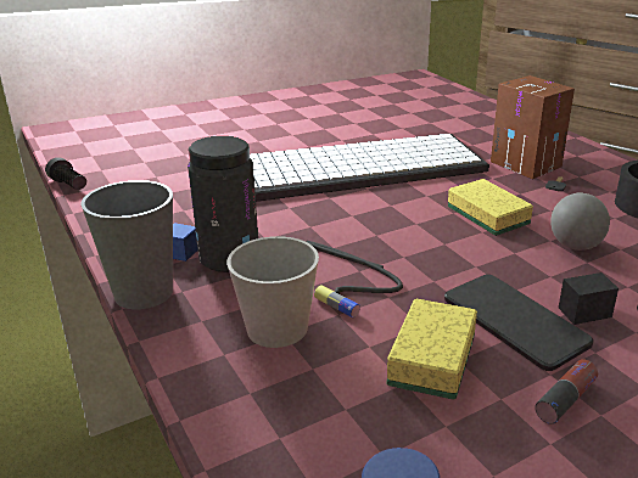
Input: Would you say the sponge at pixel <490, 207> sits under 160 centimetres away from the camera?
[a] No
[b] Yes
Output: b
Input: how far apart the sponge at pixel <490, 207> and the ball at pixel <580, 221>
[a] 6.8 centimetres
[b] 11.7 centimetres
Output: b
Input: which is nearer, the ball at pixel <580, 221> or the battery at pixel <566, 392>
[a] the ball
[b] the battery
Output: b
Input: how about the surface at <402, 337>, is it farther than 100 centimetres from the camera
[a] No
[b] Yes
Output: a
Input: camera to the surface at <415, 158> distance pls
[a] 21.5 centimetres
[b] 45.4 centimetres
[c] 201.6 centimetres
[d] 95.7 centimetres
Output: d
